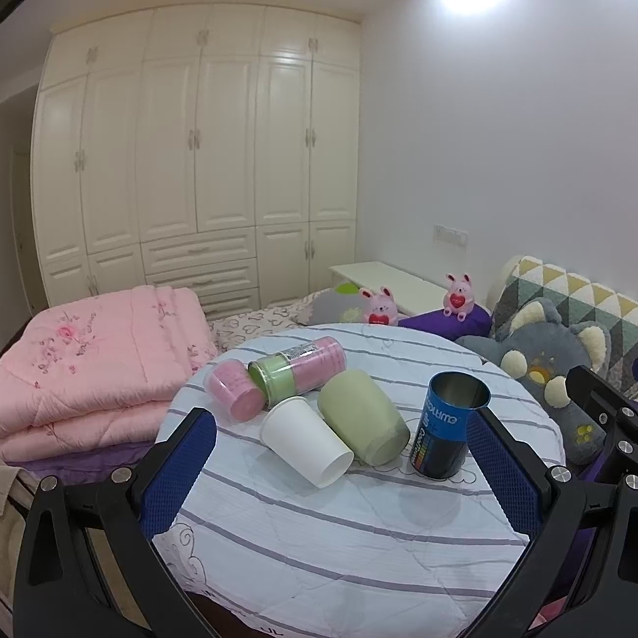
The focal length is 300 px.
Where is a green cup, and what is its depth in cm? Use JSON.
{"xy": [362, 421], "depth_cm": 31.3}
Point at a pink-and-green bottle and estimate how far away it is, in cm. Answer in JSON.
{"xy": [298, 372], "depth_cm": 40.3}
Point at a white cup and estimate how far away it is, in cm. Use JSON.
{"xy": [304, 447], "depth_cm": 28.1}
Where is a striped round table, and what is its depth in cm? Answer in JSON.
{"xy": [345, 550], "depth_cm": 21.8}
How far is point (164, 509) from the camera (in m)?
0.064
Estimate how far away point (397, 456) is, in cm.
32.9
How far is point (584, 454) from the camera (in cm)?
53.7
